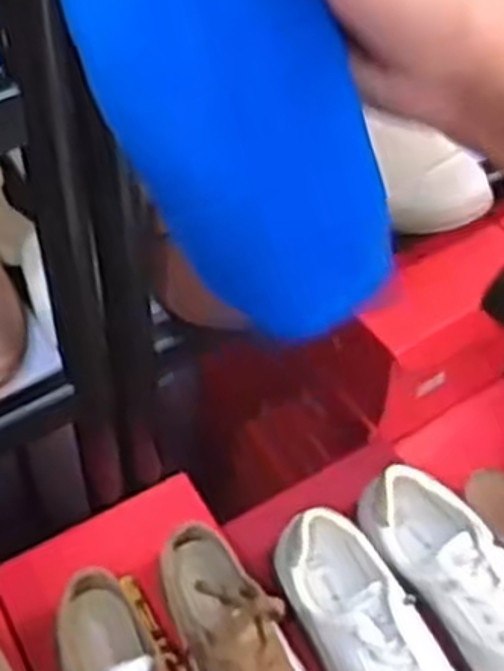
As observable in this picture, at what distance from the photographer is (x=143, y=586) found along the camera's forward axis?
84.7 centimetres

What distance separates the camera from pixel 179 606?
0.802 m

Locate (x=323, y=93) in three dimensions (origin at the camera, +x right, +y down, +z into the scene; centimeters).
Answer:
(2.2, -7.6, 32.3)

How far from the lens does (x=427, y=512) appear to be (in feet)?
2.843

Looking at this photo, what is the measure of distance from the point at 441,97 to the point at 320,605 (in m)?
0.571

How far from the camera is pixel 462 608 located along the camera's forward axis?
2.563 feet

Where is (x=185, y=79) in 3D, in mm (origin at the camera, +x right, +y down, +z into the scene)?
(-21, -80, 317)

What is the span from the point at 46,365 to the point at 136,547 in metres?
0.203

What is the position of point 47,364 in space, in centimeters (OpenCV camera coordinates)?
(-14.9, 2.0, 75.5)

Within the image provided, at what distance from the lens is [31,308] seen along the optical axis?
78.7cm

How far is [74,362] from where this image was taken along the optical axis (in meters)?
0.742

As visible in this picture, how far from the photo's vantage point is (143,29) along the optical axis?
0.309 m

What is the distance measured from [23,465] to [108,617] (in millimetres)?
468

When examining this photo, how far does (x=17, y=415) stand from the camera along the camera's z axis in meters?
0.757

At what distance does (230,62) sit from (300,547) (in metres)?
0.553

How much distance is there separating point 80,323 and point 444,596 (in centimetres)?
33.4

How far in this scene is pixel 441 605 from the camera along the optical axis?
31.10 inches
